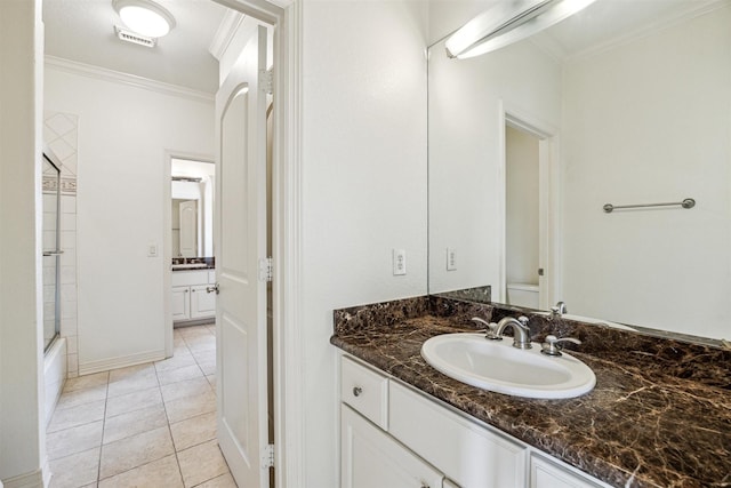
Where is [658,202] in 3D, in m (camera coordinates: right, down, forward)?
(0.86, -0.12, 0.93)

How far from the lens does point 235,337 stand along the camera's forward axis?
150 centimetres

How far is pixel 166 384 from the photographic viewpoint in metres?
2.57

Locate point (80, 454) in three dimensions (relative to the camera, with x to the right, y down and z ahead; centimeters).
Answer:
(-155, 114, 173)

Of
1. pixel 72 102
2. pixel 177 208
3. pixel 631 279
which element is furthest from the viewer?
pixel 177 208

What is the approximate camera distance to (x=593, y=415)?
0.64 meters

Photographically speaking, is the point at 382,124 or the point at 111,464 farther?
the point at 111,464

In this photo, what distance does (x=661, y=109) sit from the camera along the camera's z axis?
910 millimetres

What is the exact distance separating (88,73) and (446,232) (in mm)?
3342

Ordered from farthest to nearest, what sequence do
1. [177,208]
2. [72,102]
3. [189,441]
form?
[177,208] → [72,102] → [189,441]

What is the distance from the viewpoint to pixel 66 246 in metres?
2.67

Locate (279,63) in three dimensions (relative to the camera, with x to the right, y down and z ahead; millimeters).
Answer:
(-315, -660, 1163)

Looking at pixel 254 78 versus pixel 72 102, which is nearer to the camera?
pixel 254 78

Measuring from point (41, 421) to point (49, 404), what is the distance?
924mm

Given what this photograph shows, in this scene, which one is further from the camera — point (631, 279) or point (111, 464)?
point (111, 464)

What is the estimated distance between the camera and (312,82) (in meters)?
1.15

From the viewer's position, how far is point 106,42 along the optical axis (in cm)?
242

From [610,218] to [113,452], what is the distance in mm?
2602

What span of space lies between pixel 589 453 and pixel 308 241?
2.98 ft

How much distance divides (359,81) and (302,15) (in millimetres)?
295

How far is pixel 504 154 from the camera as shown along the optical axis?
4.53 ft

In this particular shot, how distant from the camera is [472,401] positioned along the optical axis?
0.70 m

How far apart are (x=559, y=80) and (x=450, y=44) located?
51 cm
